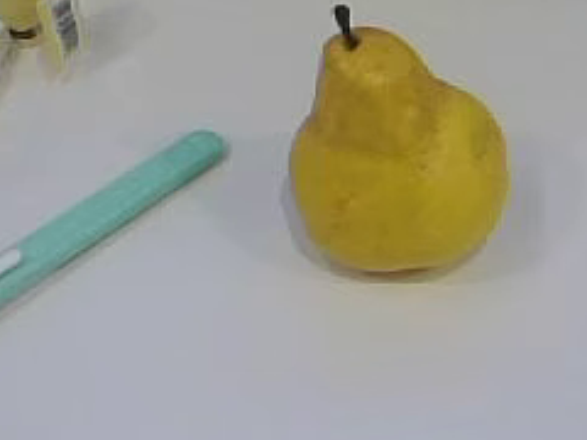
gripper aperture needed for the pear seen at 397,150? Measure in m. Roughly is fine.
0.07

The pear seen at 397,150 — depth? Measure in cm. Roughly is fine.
38

